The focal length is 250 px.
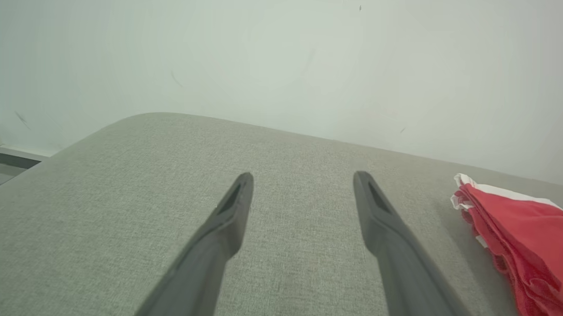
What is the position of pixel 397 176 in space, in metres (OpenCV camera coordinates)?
(0.180, 0.028, 0.373)

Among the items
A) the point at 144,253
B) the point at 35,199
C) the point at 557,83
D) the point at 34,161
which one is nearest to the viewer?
the point at 144,253

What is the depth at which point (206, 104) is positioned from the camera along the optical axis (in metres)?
0.664

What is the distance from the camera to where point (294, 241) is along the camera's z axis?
23.9cm

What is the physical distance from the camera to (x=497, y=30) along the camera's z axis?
52.0 centimetres

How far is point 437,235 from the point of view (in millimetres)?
265

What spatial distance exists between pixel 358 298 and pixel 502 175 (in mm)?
465

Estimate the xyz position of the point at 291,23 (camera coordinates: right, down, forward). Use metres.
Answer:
(0.024, -0.300, 0.565)

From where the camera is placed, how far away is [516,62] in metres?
0.540

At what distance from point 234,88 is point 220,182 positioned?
0.393 m

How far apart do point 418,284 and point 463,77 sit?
2.265 feet

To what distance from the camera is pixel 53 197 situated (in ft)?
0.874

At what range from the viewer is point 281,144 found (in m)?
0.422

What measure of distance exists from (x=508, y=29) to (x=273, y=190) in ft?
2.136

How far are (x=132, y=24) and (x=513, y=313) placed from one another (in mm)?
814

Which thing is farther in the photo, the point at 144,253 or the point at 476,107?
the point at 476,107

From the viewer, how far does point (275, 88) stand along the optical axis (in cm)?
63.0

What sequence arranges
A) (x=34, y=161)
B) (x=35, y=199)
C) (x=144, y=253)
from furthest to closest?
(x=34, y=161)
(x=35, y=199)
(x=144, y=253)

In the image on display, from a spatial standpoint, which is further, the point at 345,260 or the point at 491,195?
the point at 491,195

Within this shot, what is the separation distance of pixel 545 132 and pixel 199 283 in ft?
2.985

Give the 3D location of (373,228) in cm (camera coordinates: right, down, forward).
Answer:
(3.0, 2.3, 7.8)

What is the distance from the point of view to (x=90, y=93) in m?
0.680

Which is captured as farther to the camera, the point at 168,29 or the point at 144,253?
the point at 168,29
